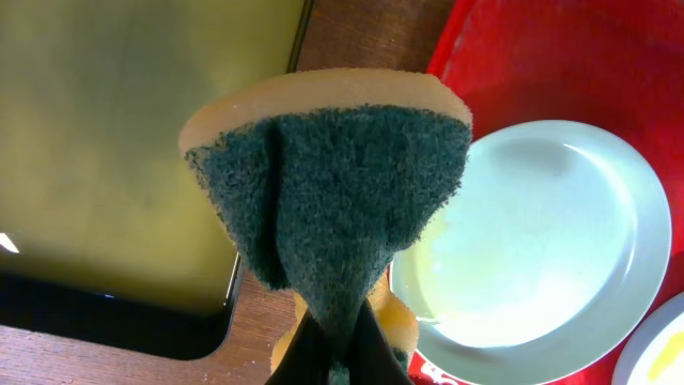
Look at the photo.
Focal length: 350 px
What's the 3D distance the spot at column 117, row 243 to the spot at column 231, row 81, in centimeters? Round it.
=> 13 cm
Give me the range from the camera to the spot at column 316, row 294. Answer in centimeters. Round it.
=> 7 cm
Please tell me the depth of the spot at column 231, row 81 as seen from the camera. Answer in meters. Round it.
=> 0.20 m
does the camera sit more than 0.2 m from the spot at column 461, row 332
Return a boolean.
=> true
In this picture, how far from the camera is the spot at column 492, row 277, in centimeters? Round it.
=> 25 cm
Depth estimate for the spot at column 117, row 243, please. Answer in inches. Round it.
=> 9 in
